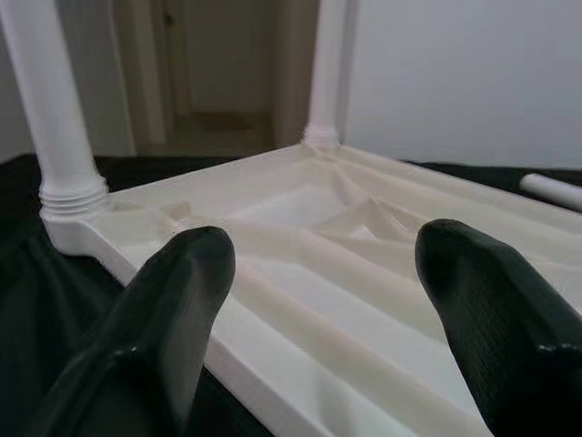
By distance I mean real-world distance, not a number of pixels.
Work out how far the point at (89, 237) is from the point at (267, 313). Reply in plain English.

The point at (89, 237) and the point at (267, 313) sit about 16.7 cm from each other.

What's the depth of the point at (89, 237) in this frame? Reply in plain English.

Measured from the camera, the point at (89, 237) is 29.4 cm away.

Find the distance between the point at (267, 313) and the camera. Reply in plain English.

The camera depth at the point at (267, 313) is 22.9 cm.

I need the actual distance from the point at (230, 392) to the point at (480, 269), not the on-screen one. Reply in plain English.

A string stretched from the point at (230, 392) to the point at (480, 269) would measure 15.5 cm.

